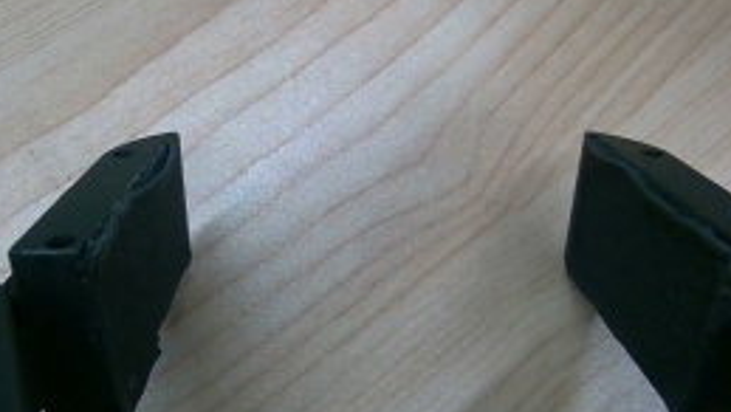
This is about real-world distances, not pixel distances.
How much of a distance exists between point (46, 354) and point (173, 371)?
0.108ft

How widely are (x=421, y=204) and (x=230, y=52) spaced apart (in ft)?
0.163

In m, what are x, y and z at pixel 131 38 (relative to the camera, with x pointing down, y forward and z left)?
(-0.034, 0.122, 0.048)

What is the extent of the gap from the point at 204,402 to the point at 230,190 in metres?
0.036

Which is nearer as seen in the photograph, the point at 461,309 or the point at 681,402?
the point at 681,402

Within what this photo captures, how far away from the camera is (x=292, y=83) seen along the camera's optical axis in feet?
0.389

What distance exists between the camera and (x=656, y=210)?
2.85 inches

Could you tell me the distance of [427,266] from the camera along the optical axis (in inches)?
4.12

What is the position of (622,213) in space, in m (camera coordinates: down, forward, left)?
(0.001, 0.080, -0.033)

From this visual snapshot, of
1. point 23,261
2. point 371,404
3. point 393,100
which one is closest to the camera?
point 23,261

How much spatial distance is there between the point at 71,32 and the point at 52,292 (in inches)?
3.13

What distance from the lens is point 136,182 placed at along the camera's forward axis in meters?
0.075

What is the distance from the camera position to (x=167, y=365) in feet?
0.314

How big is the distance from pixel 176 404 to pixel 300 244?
0.106 feet

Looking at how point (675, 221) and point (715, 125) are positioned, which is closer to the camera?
point (675, 221)

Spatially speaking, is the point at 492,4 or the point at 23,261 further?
the point at 492,4

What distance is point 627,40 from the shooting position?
12.7cm

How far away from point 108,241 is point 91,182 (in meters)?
0.014

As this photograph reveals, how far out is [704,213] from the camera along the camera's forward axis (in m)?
0.066

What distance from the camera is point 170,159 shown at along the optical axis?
0.272ft

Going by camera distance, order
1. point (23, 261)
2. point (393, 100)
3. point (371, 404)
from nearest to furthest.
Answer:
point (23, 261) < point (371, 404) < point (393, 100)

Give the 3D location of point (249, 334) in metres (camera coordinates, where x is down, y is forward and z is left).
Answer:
(0.021, 0.098, 0.019)

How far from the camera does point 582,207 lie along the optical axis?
90 millimetres
